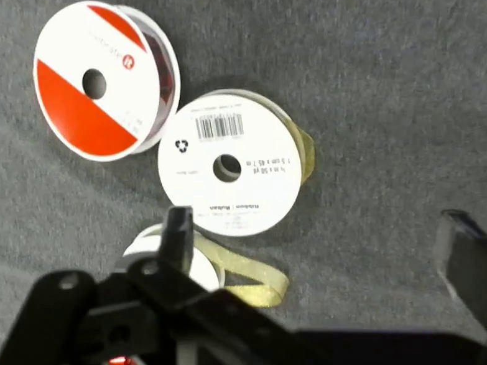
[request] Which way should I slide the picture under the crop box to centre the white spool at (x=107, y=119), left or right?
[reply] Right
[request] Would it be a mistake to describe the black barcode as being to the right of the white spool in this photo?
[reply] No
